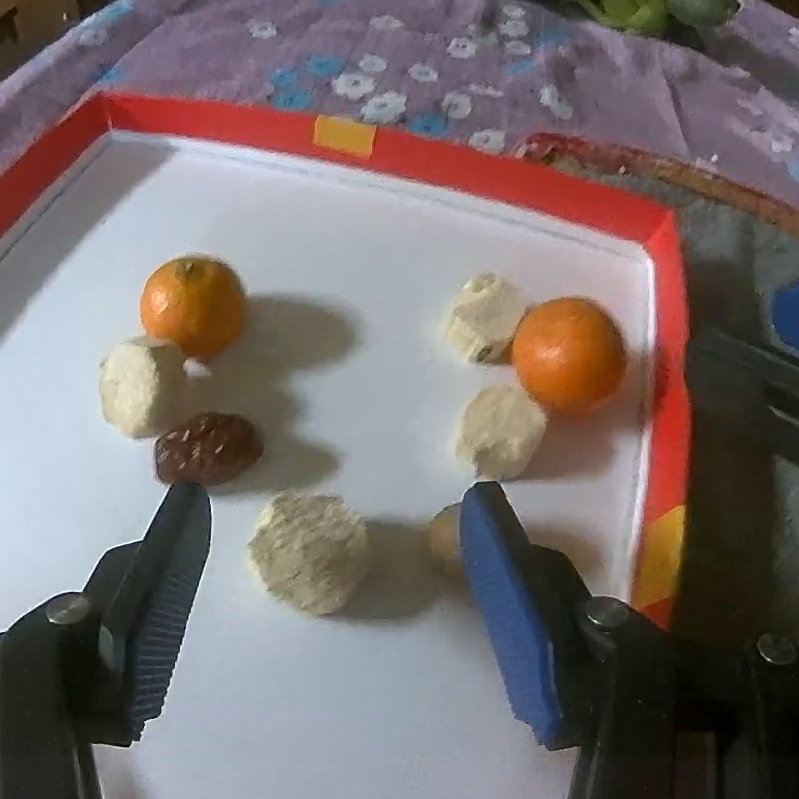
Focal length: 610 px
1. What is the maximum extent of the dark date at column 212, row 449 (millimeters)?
29 millimeters
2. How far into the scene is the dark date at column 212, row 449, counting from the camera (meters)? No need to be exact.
0.16 meters
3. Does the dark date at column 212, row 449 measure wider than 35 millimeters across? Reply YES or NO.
NO
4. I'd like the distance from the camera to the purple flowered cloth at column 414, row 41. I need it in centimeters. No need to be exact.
34 centimeters
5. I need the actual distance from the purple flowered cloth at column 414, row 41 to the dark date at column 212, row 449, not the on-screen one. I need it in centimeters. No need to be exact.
30 centimeters
